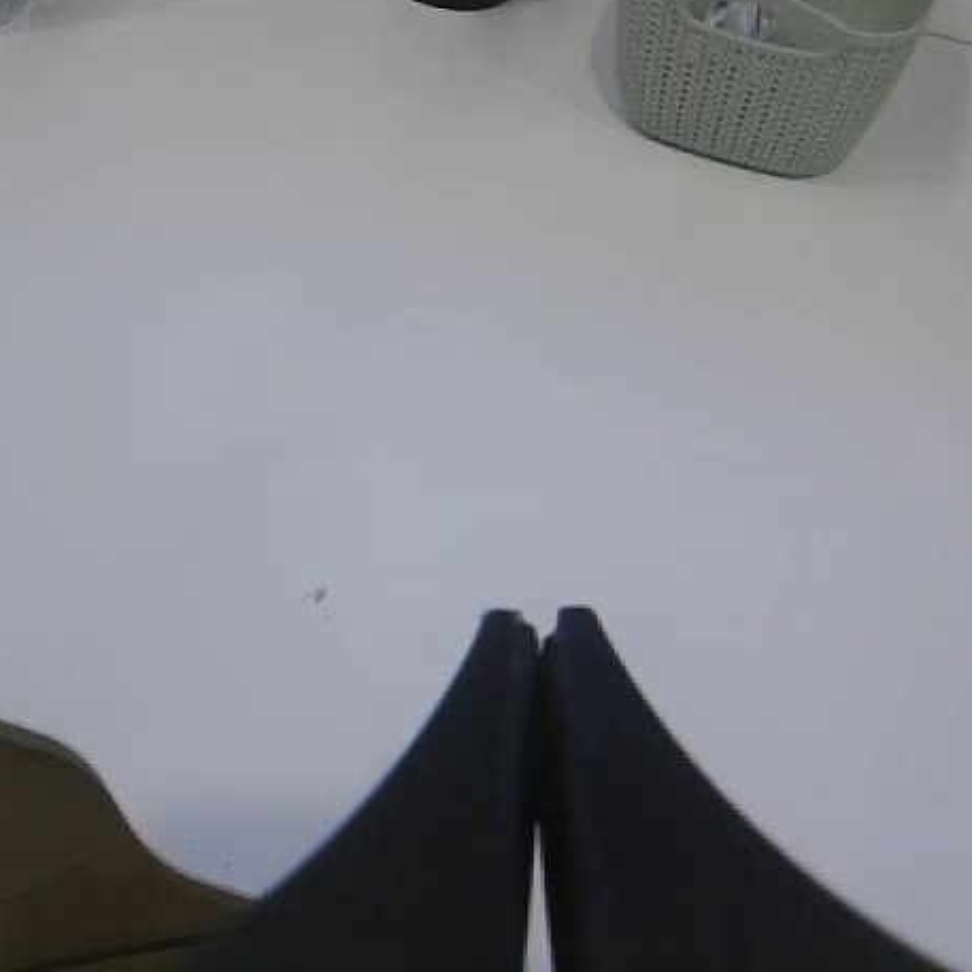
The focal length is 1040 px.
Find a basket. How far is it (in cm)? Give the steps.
Location: (773, 58)
Edges: (615, 64), (907, 64)
Size in the image = 907 - 615 = 292 px
Real size ≈ 14.1 cm
Distance = focal length × real size / size in the image = 1040 × 14.1 / 292 = 50.2 cm
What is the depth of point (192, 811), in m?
0.315
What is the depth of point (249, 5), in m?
0.590
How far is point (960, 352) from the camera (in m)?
0.473
